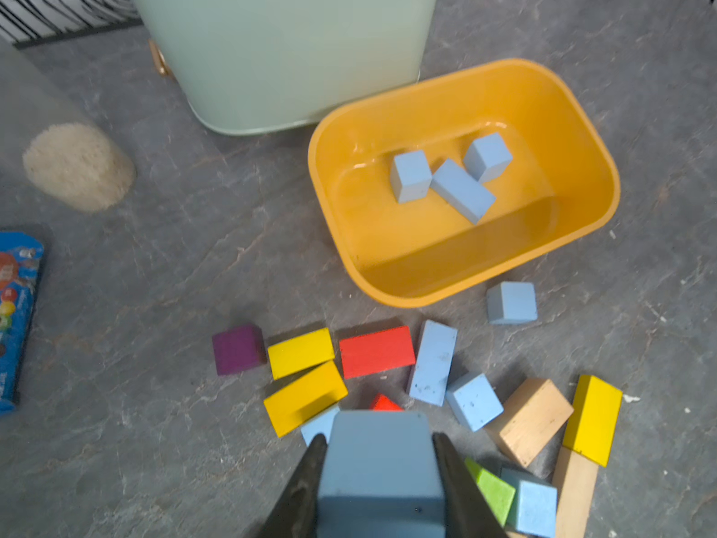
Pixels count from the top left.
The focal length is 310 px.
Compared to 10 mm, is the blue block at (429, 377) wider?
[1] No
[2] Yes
2

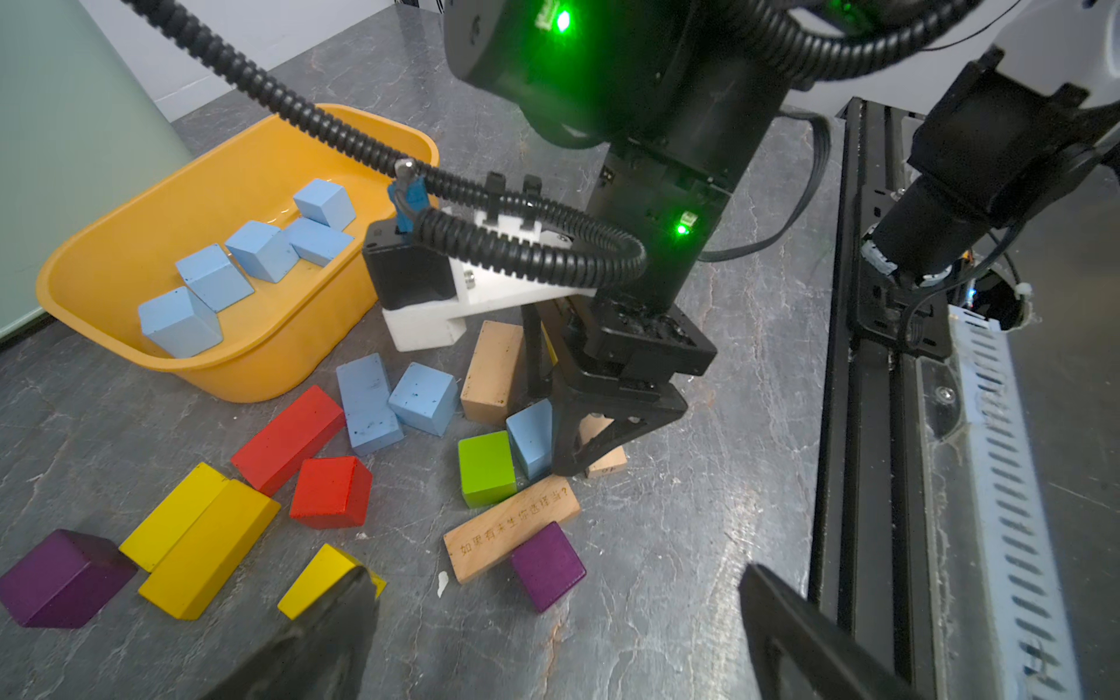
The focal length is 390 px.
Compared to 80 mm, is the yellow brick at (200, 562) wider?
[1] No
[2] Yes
1

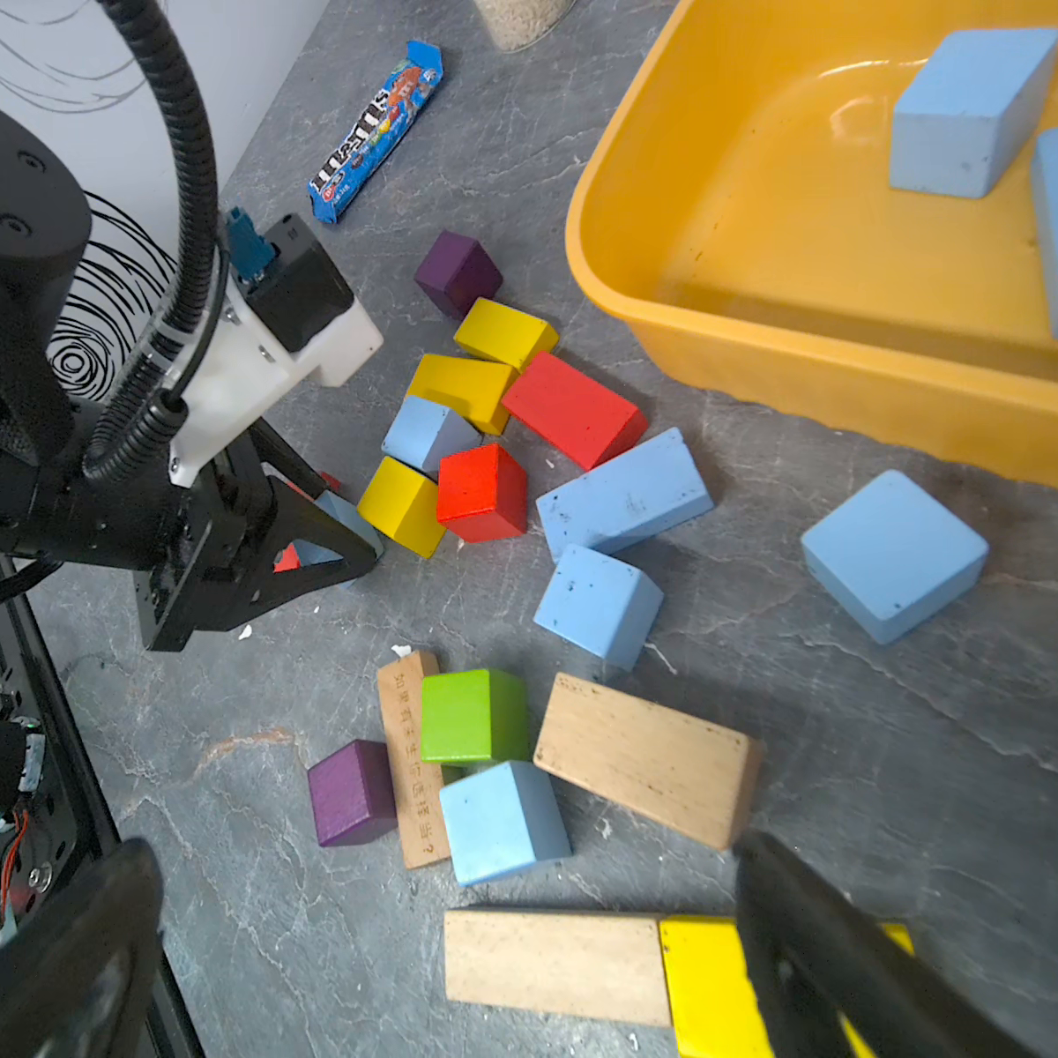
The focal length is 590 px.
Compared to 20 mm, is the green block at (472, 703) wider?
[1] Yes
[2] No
1

